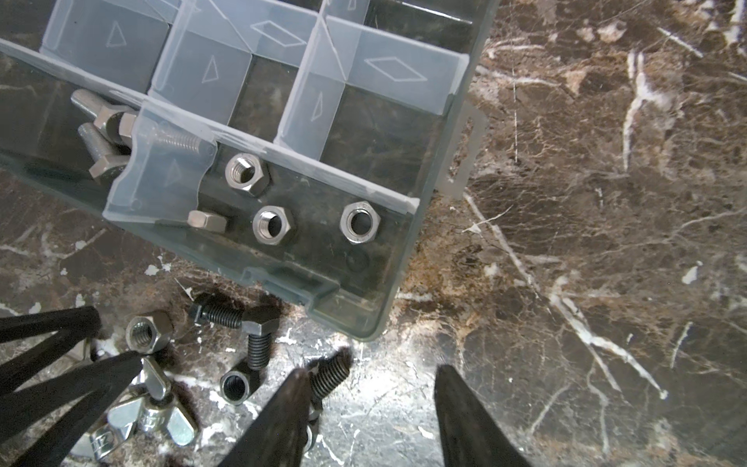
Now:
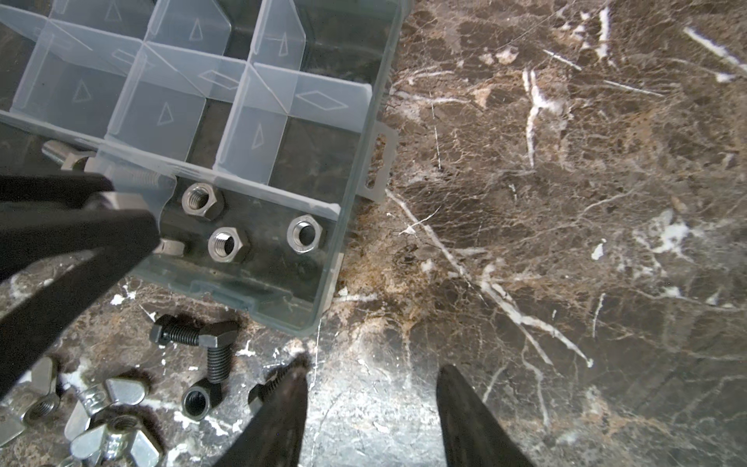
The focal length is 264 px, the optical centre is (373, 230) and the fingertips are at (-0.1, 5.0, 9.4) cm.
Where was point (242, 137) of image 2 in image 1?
[304, 108]
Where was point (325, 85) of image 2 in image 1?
[409, 52]
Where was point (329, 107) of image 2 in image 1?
[401, 78]
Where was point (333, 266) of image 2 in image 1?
[403, 268]
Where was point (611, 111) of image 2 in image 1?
[732, 111]
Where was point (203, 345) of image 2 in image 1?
[245, 330]
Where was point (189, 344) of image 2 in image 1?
[228, 326]
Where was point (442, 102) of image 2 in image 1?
[526, 83]
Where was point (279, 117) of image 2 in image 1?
[338, 85]
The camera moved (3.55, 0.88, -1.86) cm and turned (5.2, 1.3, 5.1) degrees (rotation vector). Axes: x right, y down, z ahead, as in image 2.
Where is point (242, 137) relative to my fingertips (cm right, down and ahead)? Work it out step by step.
Same point in image 1: (304, 108)
Lens distortion: small
Corrected for the turn = (304, 108) rotated by (-5.2, -1.3, -5.1) degrees = (291, 142)
Disparity in x = 291 - 242 = 49 px
Pixels from centre = 291 - 373 = -82 px
Depth = (focal length * move right - pixels from centre * move ahead) / disparity = (264 * 3.55 - (-82) * (-1.86)) / 49 = (937.2 - 152.52) / 49 = 784.68 / 49 = 16.0 cm
Right of the camera: about -8.0 cm
Down from the camera: about -5.3 cm
From the fingertips = (right, down, depth) - fingertips = (-8.0, -5.3, 16.0) - (-0.1, 5.0, 9.4) = (-7.9, -10.3, 6.6) cm
Between the fingers? no
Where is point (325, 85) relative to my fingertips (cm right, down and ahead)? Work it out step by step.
Same point in image 1: (409, 52)
Lens distortion: small
Corrected for the turn = (409, 52) rotated by (-5.2, -1.3, -5.1) degrees = (387, 83)
Disparity in x = 387 - 325 = 62 px
Pixels from centre = 387 - 373 = 14 px
Depth = (focal length * move right - pixels from centre * move ahead) / disparity = (264 * 3.55 - 14 * (-1.86)) / 62 = (937.2 - (-26.04)) / 62 = 963.24 / 62 = 15.5 cm
Right of the camera: about -2.8 cm
Down from the camera: about -8.0 cm
From the fingertips = (right, down, depth) - fingertips = (-2.8, -8.0, 15.5) - (-0.1, 5.0, 9.4) = (-2.7, -13.0, 6.1) cm
Between the fingers? no
